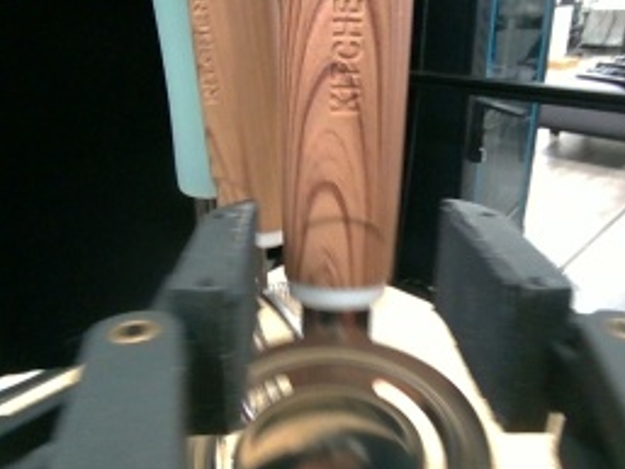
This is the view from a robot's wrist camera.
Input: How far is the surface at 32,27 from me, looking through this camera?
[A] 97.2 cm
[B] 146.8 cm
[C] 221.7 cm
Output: A
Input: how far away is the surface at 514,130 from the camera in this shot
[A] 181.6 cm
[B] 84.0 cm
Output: A
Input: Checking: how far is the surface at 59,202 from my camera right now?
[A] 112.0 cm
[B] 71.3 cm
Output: A
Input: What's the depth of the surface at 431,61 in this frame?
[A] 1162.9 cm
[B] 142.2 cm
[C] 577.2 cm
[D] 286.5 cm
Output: B
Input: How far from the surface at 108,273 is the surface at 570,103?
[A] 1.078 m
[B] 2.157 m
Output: A
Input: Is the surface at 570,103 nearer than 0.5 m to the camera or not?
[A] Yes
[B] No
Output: B
